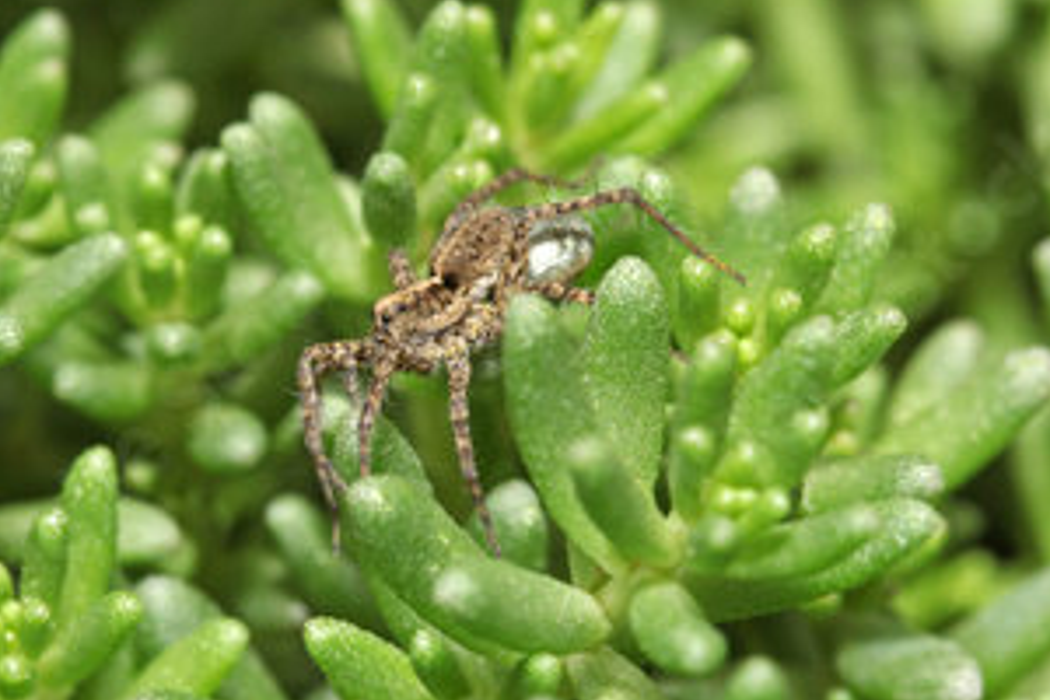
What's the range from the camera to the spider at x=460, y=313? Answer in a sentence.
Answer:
From the viewpoint of this photo, the spider at x=460, y=313 is 0.083 m away.
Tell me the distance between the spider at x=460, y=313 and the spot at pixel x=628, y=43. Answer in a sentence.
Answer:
The distance separating the spider at x=460, y=313 and the spot at pixel x=628, y=43 is roughly 0.013 m.
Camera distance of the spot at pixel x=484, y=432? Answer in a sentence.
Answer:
The spot at pixel x=484, y=432 appears at a camera distance of 0.084 m.
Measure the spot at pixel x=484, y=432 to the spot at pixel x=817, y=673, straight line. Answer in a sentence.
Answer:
The segment joining the spot at pixel x=484, y=432 and the spot at pixel x=817, y=673 has a length of 0.012 m.
